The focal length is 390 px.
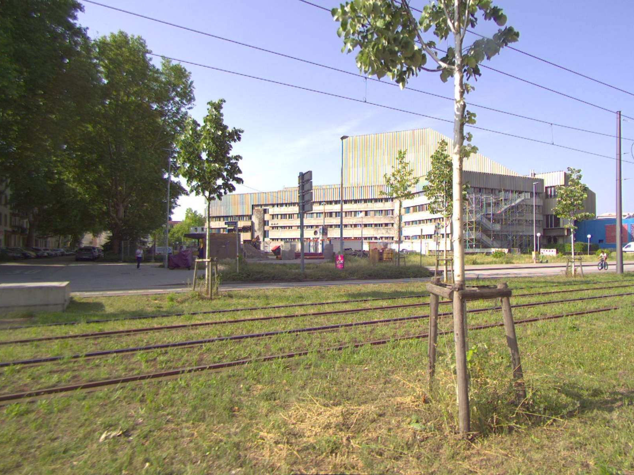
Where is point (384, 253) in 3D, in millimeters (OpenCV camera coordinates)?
(6446, 1414, 36801)

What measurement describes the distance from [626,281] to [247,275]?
17.0m

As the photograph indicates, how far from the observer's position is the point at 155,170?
159 feet

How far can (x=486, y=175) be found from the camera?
74.6 m

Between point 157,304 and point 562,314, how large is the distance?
944 cm

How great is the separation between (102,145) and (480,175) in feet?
209

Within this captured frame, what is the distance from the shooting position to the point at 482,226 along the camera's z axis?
235 ft

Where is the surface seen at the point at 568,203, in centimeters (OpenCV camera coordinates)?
(1367, -176, 2059)

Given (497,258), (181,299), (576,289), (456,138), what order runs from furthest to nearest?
(497,258)
(576,289)
(181,299)
(456,138)

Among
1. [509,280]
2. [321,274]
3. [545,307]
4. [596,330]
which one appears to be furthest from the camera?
[321,274]

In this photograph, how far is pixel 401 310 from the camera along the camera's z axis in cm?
906

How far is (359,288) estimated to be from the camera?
13.8m

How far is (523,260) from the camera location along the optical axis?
3832 cm

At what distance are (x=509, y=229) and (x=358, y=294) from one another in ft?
246

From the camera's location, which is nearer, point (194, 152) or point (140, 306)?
point (140, 306)

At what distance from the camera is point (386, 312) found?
8802 mm

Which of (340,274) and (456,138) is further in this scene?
(340,274)

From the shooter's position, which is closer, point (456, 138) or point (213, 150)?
point (456, 138)

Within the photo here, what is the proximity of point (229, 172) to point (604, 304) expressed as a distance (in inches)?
422

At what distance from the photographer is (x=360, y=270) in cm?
2297

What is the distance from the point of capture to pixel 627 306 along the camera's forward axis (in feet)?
30.5

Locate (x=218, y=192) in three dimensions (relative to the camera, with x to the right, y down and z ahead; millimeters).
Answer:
(-2884, -1253, 11599)

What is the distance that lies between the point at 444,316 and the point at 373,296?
3295 millimetres
